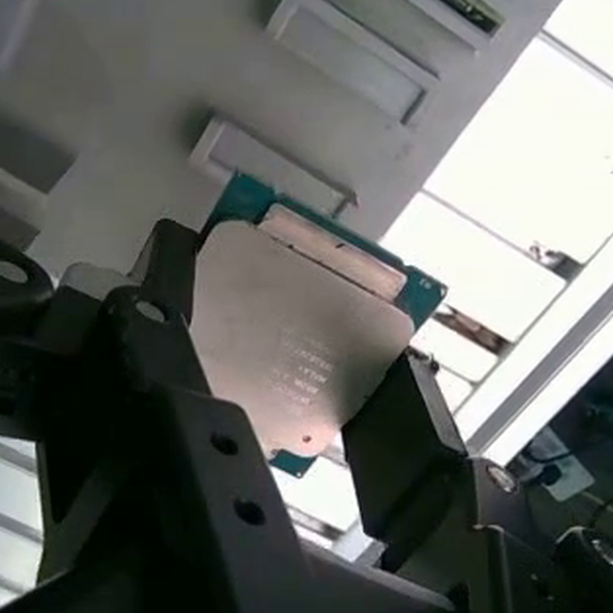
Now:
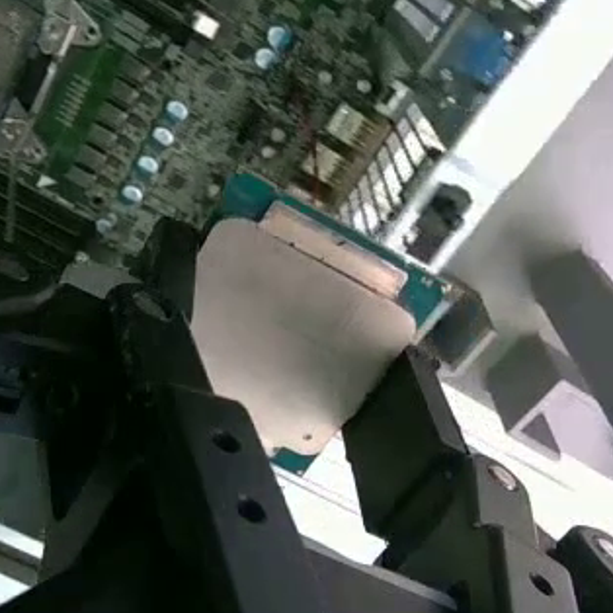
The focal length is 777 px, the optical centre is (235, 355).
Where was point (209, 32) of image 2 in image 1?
out of view
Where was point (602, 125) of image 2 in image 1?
out of view
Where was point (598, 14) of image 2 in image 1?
out of view
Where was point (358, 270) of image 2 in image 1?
moved
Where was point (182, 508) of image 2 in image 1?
on the gripper
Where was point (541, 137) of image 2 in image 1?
out of view
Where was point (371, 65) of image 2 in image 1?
out of view
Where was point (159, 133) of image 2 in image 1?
out of view
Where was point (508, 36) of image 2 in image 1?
out of view
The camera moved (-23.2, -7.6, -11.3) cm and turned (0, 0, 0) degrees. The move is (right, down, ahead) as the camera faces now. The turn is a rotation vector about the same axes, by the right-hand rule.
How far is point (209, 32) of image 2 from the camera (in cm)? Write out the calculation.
Match in image 1: out of view, so can't triangulate
Depth: about 28.9 cm
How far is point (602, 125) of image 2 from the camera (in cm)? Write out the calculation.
Match in image 1: out of view, so can't triangulate
Depth: about 32.8 cm
